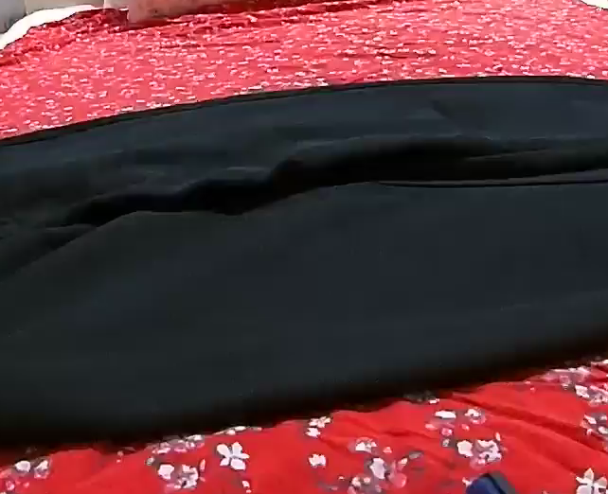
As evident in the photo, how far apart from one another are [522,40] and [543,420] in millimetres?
693

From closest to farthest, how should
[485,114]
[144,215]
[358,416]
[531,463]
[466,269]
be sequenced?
[531,463] < [358,416] < [466,269] < [144,215] < [485,114]

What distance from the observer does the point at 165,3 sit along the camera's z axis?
3.534 feet

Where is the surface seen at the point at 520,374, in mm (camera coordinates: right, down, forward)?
(72, 40, 179)

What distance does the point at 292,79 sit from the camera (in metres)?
0.61

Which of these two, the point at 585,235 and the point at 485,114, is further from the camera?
the point at 485,114

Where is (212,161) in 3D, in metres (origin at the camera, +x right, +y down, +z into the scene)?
(-0.057, -0.055, 0.366)

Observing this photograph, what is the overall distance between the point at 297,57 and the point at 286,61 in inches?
1.34

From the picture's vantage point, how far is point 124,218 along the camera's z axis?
1.001ft

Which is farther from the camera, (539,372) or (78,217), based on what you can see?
(78,217)

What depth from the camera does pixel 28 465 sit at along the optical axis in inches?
5.98

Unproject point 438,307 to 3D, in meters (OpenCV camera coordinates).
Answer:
(0.051, 0.022, 0.218)

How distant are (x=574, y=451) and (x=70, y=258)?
0.23 metres

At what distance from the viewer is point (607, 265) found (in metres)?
0.24

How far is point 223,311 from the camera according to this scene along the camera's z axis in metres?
0.22

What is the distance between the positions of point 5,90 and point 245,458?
81.9 cm

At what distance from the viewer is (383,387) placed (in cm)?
17.6

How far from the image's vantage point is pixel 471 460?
147 millimetres

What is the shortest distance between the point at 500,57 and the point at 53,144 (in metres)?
0.50

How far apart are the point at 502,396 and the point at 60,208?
0.894ft

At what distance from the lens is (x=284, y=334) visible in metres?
0.21

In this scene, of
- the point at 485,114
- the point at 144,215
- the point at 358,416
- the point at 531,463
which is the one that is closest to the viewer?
the point at 531,463

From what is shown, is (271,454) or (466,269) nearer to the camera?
(271,454)
